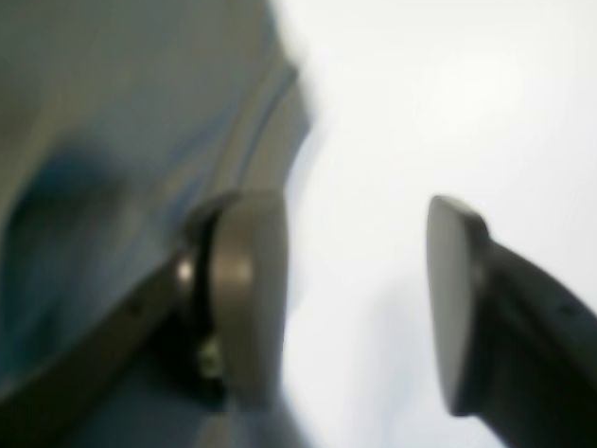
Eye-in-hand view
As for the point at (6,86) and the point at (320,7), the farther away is the point at (320,7).
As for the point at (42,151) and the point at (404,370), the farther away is the point at (404,370).
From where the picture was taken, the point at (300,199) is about 20.4 cm away.
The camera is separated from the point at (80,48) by 18.5 cm.
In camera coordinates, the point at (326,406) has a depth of 19.9 cm.
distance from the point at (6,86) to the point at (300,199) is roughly 10.3 cm
